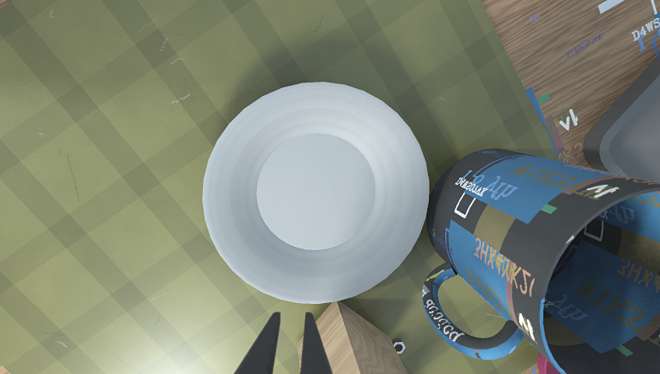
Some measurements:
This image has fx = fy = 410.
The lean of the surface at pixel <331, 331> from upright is 0 deg.
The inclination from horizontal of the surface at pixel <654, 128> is 0 deg.
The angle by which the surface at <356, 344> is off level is 90 deg.
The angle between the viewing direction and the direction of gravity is 15 deg.
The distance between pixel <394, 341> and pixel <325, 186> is 13.2 centimeters.
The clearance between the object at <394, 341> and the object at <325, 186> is 6.0 centimeters.
